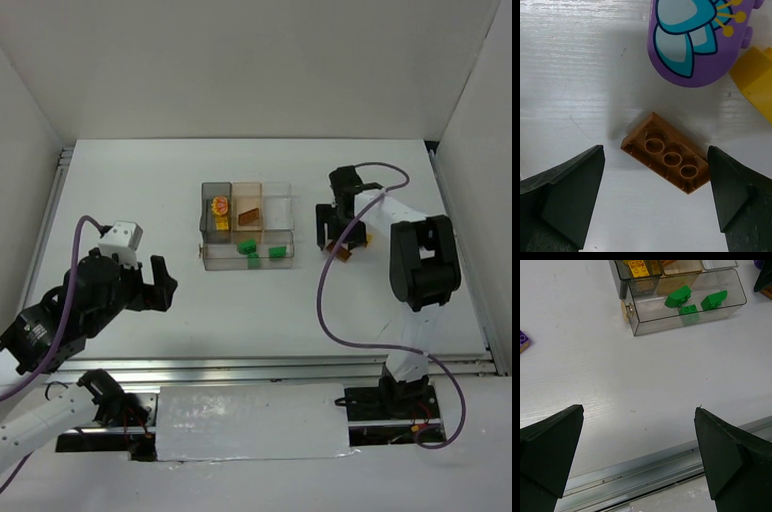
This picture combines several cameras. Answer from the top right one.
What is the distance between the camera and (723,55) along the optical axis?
9.1cm

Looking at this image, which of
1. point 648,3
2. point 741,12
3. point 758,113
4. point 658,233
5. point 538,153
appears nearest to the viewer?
point 741,12

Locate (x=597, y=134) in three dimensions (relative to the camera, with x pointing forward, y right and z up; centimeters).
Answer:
(16.0, -3.4, -0.6)

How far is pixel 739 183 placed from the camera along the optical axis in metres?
0.085

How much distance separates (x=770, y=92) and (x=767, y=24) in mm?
39

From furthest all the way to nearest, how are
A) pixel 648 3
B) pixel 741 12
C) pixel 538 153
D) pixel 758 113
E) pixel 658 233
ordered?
pixel 658 233, pixel 538 153, pixel 758 113, pixel 648 3, pixel 741 12

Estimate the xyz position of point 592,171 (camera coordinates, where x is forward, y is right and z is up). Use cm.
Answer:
(12.9, -3.0, -2.6)

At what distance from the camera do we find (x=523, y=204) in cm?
6.8

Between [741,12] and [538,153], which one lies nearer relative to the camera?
[741,12]

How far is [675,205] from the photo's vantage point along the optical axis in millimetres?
195

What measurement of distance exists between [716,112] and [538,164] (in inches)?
5.51

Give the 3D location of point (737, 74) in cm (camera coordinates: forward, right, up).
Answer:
(11.1, 4.7, 2.6)

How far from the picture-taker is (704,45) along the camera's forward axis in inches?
3.52

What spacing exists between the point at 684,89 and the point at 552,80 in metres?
0.080

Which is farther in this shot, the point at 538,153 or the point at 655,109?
the point at 538,153

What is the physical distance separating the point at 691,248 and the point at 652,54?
0.212 metres

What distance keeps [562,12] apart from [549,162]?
11.1 cm

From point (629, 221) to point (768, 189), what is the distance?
165 millimetres

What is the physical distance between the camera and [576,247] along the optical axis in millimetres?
108

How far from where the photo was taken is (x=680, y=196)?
0.616ft

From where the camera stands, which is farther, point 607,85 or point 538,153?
point 538,153

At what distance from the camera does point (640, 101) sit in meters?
0.142

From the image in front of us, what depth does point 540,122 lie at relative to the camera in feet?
0.522
